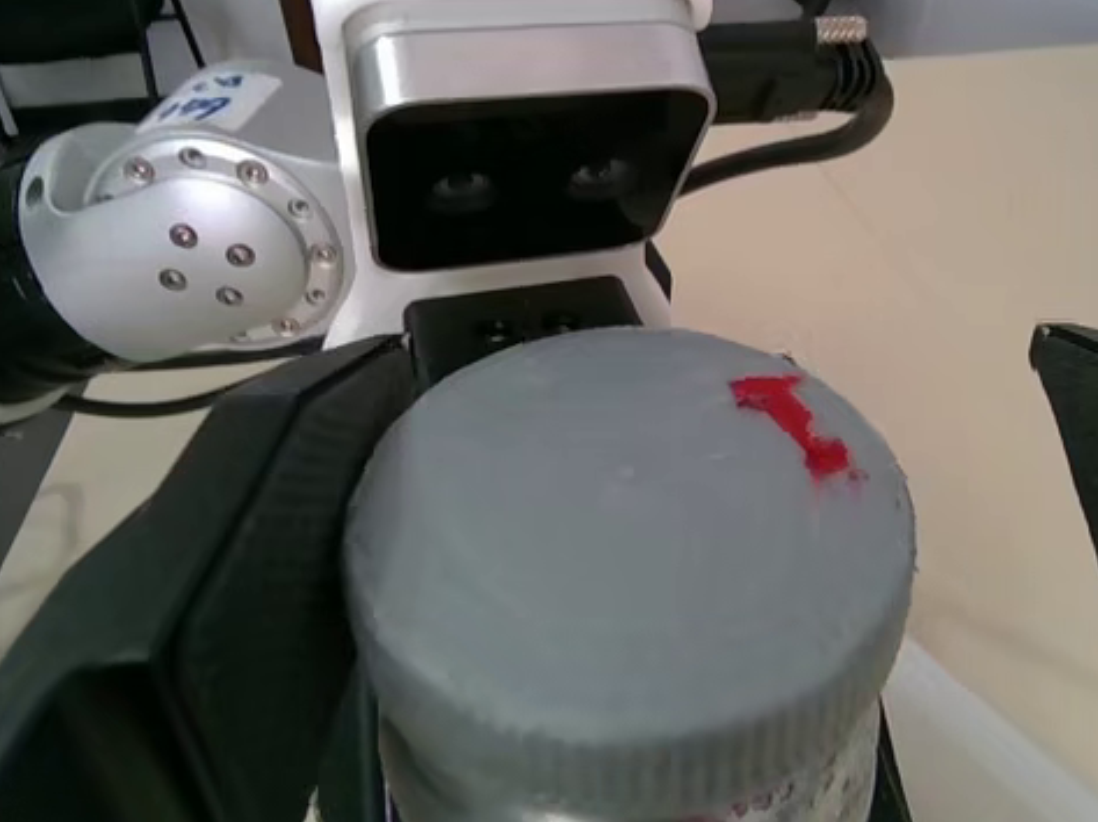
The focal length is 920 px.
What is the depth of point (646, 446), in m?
0.078
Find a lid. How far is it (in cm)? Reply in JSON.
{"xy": [627, 565], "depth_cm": 6.8}
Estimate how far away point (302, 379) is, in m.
0.075
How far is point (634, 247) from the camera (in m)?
0.145
